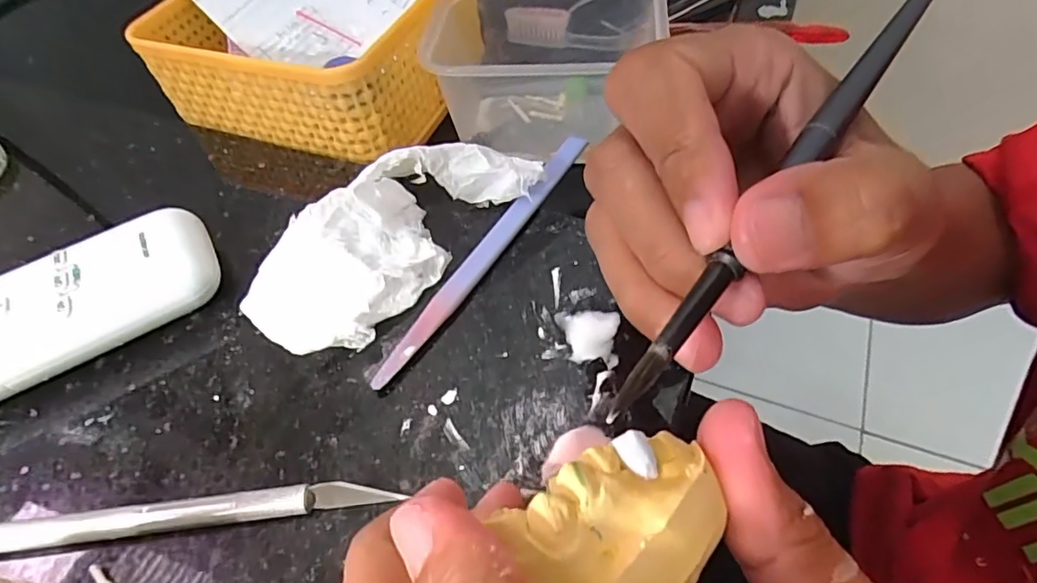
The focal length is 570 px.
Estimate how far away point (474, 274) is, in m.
0.21
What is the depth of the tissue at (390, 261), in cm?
20.7
